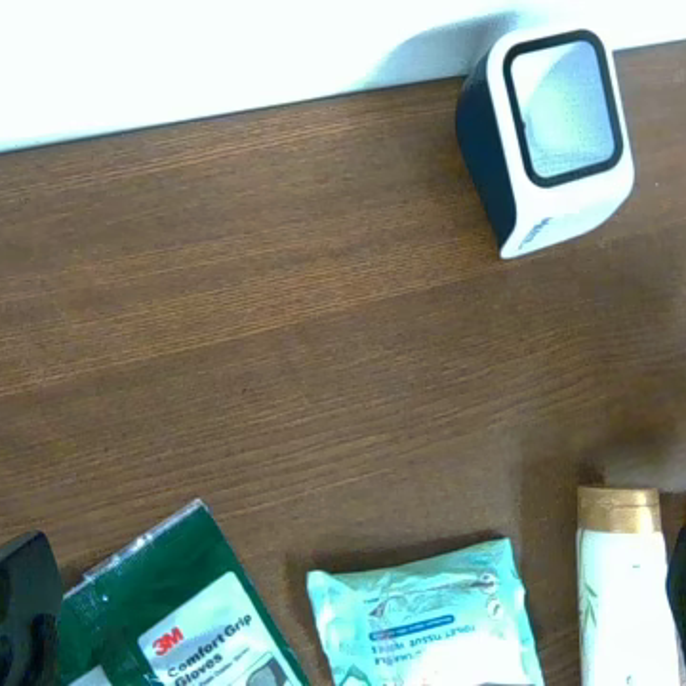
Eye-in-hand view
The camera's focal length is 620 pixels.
Query: Turn the picture upside down. Is the pack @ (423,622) now to the left or right of the white tube?
Result: right
Query: Holding the gripper still, which way must the white tube be shifted, left or right as the camera sees it, to end up at the gripper?
Result: left
